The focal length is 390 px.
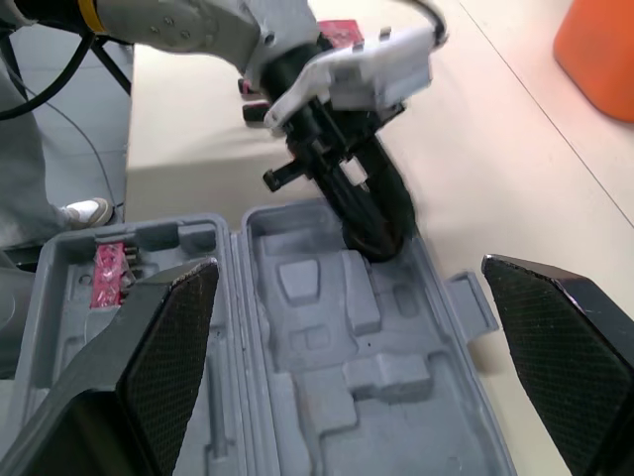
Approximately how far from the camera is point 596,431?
0.062 m

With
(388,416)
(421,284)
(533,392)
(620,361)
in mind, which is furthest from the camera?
(421,284)

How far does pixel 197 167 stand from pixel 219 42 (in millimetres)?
113

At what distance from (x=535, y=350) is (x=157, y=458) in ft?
0.246

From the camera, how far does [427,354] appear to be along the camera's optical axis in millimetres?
232

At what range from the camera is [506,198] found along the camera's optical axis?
0.313 m

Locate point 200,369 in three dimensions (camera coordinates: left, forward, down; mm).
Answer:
(27, 86, 29)

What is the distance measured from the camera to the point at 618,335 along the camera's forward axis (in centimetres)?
6.1

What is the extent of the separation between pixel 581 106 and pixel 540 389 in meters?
0.417

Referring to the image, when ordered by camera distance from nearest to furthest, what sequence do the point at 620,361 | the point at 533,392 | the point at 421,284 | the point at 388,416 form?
the point at 620,361, the point at 533,392, the point at 388,416, the point at 421,284

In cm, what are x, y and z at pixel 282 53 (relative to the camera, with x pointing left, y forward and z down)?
(2.2, 22.9, -11.0)

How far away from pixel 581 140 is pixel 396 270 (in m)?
0.246

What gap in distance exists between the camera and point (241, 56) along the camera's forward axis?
0.788 feet

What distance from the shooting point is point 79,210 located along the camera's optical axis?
3.231ft

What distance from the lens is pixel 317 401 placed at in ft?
0.705

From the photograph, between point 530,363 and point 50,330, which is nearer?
point 530,363

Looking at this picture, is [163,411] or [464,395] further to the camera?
[464,395]

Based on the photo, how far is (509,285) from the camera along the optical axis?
8.9 cm

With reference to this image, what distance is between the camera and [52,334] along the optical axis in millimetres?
232

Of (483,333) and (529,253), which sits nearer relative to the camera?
(483,333)

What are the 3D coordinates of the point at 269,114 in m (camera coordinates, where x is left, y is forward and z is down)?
(0.030, 0.233, -0.075)

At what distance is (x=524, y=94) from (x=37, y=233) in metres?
0.979

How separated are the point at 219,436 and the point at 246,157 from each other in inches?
8.44
